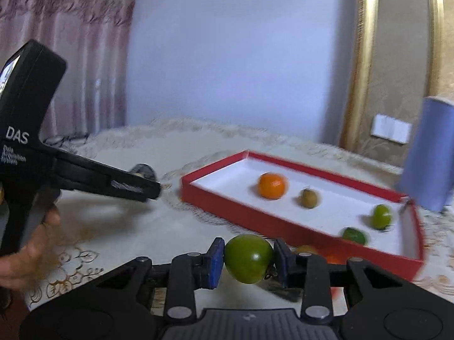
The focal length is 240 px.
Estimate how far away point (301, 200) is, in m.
0.329
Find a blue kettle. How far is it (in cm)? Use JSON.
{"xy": [434, 174], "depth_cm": 36.5}
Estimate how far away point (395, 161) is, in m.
0.885
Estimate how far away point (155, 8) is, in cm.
96.5
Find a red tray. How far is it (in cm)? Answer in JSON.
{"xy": [231, 177], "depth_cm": 40.7}
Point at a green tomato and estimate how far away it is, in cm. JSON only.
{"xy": [247, 253], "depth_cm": 12.6}
